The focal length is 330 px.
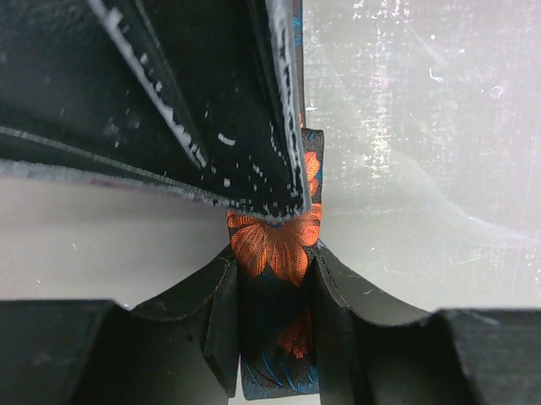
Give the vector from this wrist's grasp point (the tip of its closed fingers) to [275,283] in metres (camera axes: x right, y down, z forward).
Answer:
(-0.001, 0.006, -0.045)

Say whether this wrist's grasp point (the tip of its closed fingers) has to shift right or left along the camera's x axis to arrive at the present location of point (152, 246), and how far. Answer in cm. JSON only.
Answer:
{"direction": "left", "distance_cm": 6.1}

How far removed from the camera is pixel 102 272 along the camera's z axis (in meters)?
0.17

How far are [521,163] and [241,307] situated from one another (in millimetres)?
141

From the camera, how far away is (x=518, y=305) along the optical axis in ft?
0.54

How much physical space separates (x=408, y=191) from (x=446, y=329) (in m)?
0.13

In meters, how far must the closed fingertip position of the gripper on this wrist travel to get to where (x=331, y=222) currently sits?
0.03

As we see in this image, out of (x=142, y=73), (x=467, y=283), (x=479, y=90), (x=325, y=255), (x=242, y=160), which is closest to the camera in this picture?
(x=142, y=73)

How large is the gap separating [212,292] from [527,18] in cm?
16.4

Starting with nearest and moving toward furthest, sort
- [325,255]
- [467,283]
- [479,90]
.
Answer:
[325,255], [479,90], [467,283]

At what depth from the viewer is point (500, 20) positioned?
13.6cm

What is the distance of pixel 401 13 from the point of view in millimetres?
136

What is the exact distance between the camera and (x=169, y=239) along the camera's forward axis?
160 mm

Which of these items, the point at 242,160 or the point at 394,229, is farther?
the point at 394,229

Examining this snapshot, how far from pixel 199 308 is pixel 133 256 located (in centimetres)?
10.6

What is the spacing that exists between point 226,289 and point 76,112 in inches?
2.12

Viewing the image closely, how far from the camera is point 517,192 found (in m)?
0.15

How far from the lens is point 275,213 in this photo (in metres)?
0.09

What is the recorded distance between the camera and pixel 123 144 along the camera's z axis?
0.224 feet

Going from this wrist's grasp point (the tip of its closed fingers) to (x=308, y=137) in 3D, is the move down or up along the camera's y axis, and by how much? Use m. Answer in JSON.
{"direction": "up", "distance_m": 0.040}

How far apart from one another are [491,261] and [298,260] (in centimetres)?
11.4

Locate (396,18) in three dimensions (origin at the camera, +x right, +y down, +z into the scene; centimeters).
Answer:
(5.0, -7.7, 13.6)

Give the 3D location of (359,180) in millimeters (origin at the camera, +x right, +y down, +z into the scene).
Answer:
(39, -11, 152)

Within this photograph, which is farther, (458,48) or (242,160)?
(458,48)

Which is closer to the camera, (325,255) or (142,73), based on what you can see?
(142,73)

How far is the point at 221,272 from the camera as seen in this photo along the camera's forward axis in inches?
4.00

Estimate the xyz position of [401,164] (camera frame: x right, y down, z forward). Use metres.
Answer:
(0.058, -0.017, 0.150)
